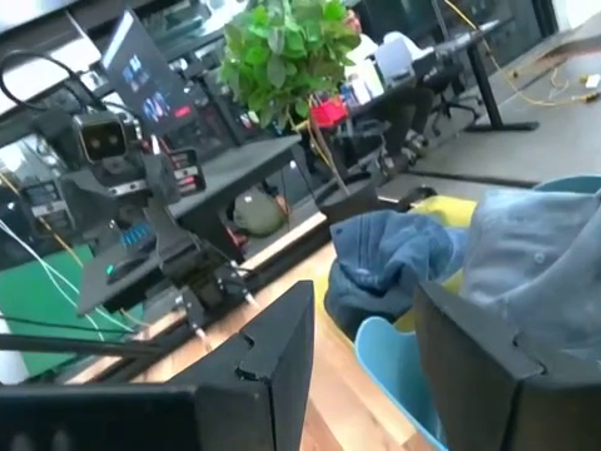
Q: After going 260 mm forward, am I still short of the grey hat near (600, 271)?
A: No
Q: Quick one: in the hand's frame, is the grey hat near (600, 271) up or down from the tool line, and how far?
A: 57 mm down
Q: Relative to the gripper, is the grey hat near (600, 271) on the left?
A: No
